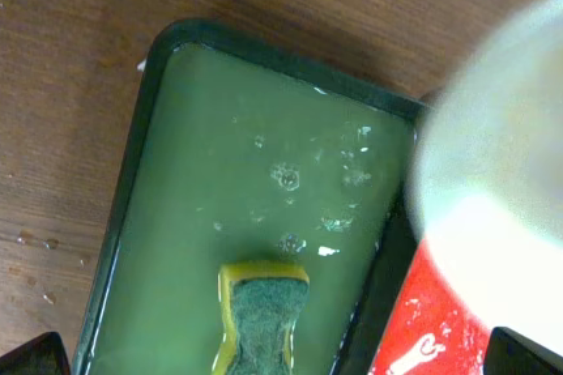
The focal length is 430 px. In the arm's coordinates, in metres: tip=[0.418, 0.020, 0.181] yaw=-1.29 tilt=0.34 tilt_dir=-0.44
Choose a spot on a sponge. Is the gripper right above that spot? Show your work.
Sponge: at (261, 286)
Spot straight below the gripper: (211, 198)
Gap right in the picture ≈ 0.028 m
Gap up in the picture ≈ -0.053 m
Picture right, in the arm's axes = (cos(yaw), sin(yaw)) = (cos(-1.29), sin(-1.29)) = (0.277, -0.961)
Picture up, in the arm's axes = (-sin(yaw), cos(yaw)) = (0.961, 0.277)
Move = gap right × picture right + gap up × picture up = 0.028 × (0.277, -0.961) + (-0.053) × (0.961, 0.277) = (-0.043, -0.042) m
Goal = tip + move = (0.418, 0.020) + (-0.043, -0.042) = (0.375, -0.022) m
Distance to move = √((-0.043)² + (-0.042)²) = 0.060 m
Lined up (within 0.02 m)? 0.060 ≥ 0.02, so no
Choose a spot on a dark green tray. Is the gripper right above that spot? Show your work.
Dark green tray: at (201, 32)
Spot straight below the gripper: (211, 198)
Gap right in the picture ≈ -0.005 m
Gap up in the picture ≈ 0.097 m
Picture right, in the arm's axes = (cos(yaw), sin(yaw)) = (cos(-1.29), sin(-1.29)) = (0.277, -0.961)
Picture up, in the arm's axes = (-sin(yaw), cos(yaw)) = (0.961, 0.277)
Move = gap right × picture right + gap up × picture up = -0.005 × (0.277, -0.961) + 0.097 × (0.961, 0.277) = (0.092, 0.032) m
Goal = tip + move = (0.418, 0.020) + (0.092, 0.032) = (0.510, 0.052) m
Distance to move = √(0.092² + 0.032²) = 0.097 m
Lined up (within 0.02 m)? 0.097 ≥ 0.02, so no
